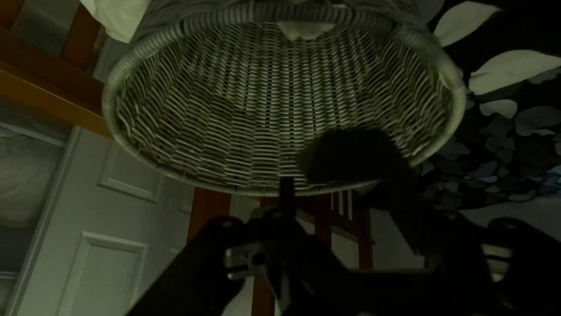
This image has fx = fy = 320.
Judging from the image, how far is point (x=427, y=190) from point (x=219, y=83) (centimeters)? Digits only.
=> 82.2
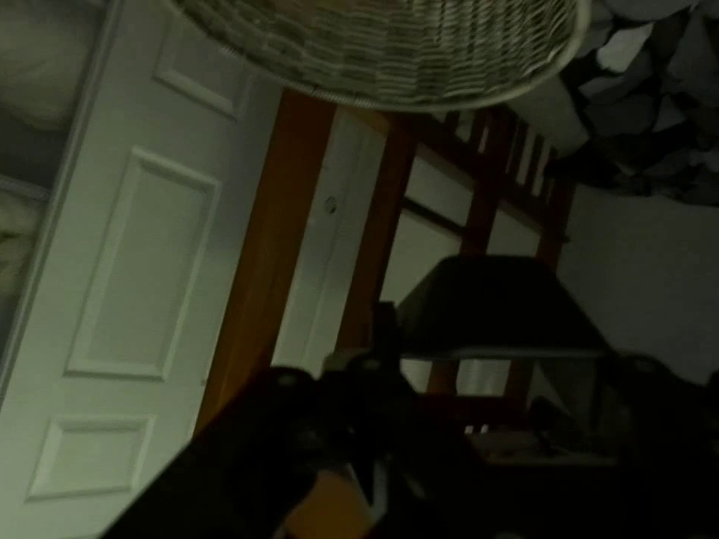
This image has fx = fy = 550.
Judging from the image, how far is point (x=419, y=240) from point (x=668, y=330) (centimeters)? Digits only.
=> 69.6
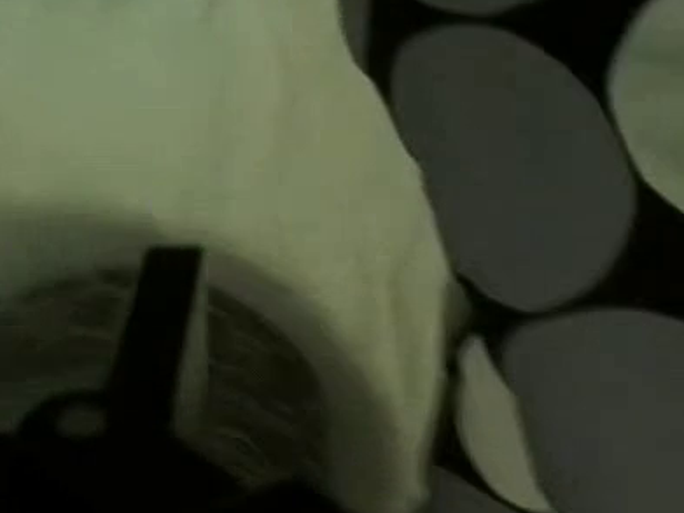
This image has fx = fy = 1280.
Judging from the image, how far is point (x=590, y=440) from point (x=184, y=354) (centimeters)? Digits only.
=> 36.3
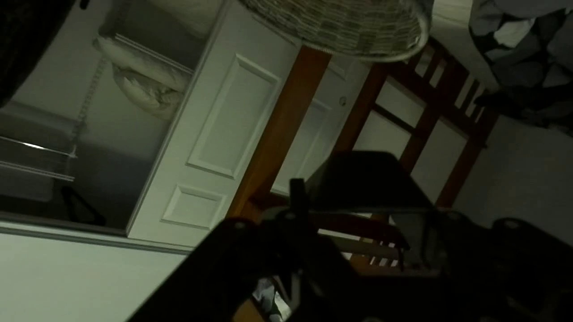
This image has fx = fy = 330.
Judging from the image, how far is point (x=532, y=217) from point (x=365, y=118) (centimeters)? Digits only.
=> 79.4
